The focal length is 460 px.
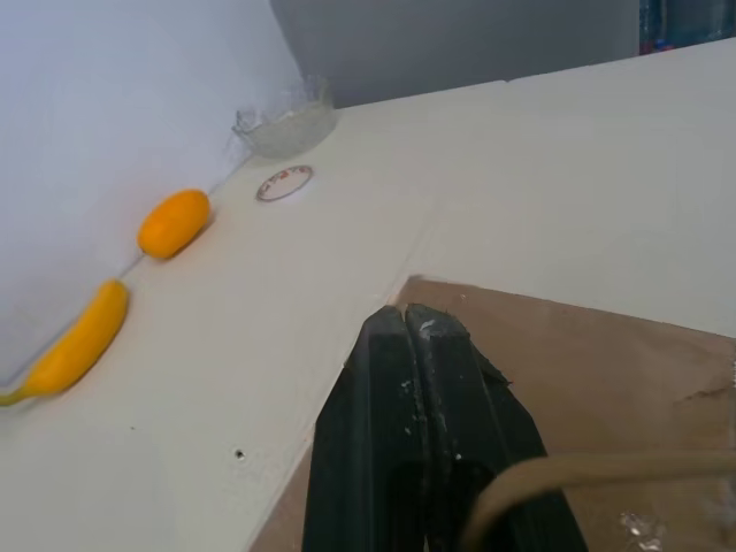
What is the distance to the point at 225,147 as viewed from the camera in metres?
0.74

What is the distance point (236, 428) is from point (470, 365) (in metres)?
0.30

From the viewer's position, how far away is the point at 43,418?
0.44 metres

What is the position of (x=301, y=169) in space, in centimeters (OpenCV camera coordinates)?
(-9.9, -15.1, 65.0)

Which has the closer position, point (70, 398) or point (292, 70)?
point (70, 398)

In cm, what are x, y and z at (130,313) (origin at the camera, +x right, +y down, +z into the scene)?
(-28.1, 4.3, 53.1)

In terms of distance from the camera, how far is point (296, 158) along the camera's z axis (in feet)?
2.28

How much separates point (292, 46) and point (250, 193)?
0.36 metres

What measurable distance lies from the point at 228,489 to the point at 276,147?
53.0 centimetres

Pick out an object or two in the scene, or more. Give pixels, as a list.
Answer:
- cord handle (575,469)

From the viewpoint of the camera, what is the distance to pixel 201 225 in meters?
0.62

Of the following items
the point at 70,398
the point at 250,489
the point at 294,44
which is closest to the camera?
the point at 250,489

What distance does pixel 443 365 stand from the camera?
6.9 centimetres

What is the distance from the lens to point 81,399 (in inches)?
17.24

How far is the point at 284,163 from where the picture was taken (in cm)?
69.8

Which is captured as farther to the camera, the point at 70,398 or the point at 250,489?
the point at 70,398

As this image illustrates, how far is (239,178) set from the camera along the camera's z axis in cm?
71.9
